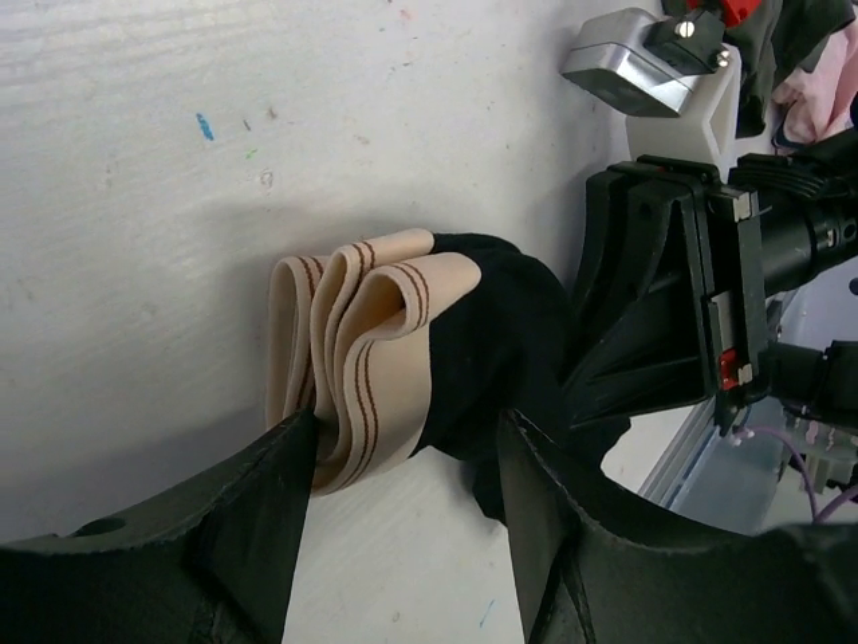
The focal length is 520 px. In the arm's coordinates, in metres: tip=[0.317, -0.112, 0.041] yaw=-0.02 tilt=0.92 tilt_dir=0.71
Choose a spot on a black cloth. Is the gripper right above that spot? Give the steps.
Black cloth: pixel (794, 30)
Going straight down, the gripper lands at: (408, 412)
Offset right in the picture ≈ 0.382 m
Offset up in the picture ≈ 0.170 m
Picture right, in the arm's axes = (cos(yaw), sin(yaw)) = (cos(-0.02), sin(-0.02)) = (1.000, -0.020)
Picture up, in the arm's axes = (-sin(yaw), cos(yaw)) = (0.020, 1.000)
Move = offset right × picture right + offset up × picture up = 0.382 × (1.000, -0.020) + 0.170 × (0.020, 1.000) = (0.385, 0.162) m
New position = tip + move = (0.317, -0.112) + (0.385, 0.162) = (0.702, 0.050) m
Distance to move = √(0.385² + 0.162²) = 0.418 m
Lined up (within 0.02 m)? 0.418 ≥ 0.02, so no
